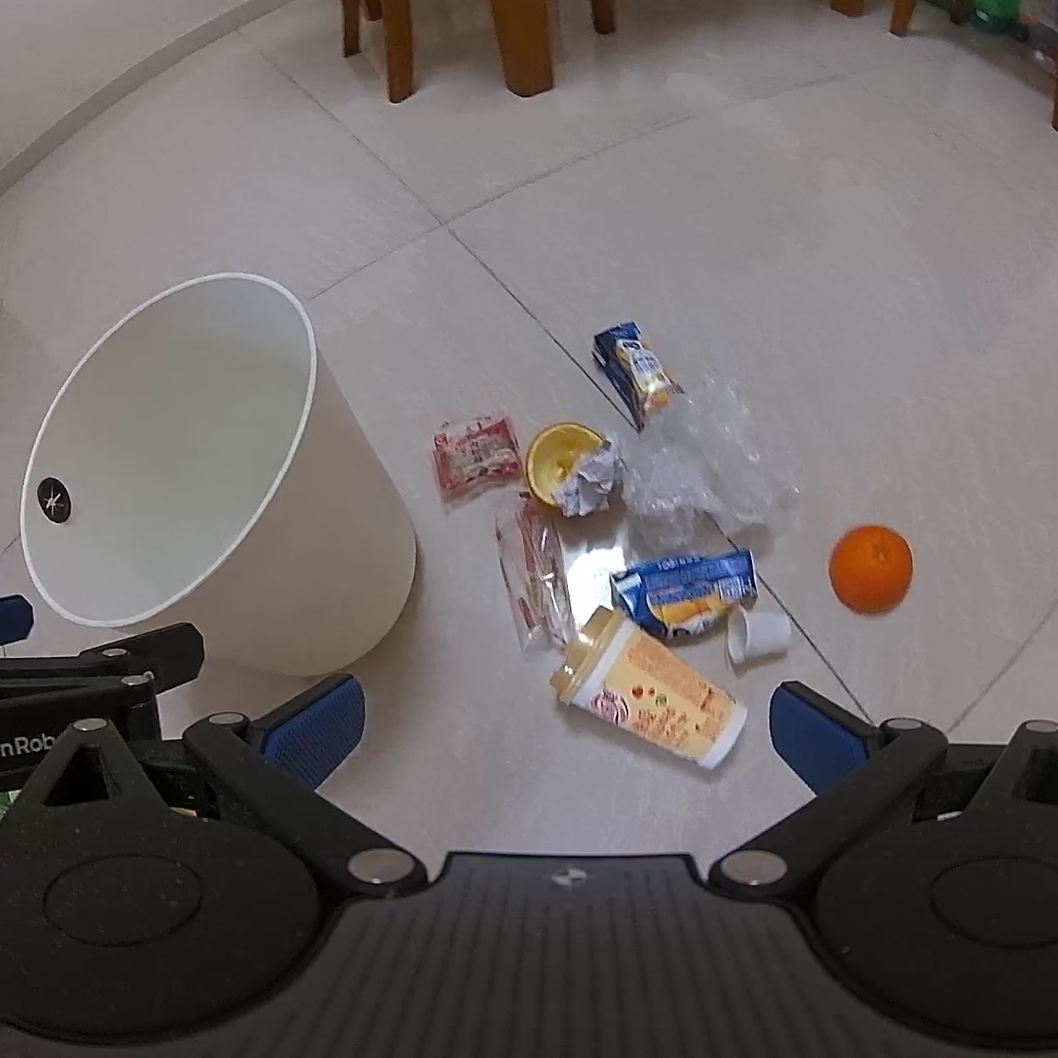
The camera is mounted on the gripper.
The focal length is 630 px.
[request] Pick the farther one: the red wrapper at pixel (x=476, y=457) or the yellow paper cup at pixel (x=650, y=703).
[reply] red wrapper
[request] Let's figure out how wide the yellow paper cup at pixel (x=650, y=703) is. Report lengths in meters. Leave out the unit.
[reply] 0.067
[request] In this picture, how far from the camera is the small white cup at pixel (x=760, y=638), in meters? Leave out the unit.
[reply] 0.492
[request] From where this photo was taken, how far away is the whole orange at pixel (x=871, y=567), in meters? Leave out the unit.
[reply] 0.515
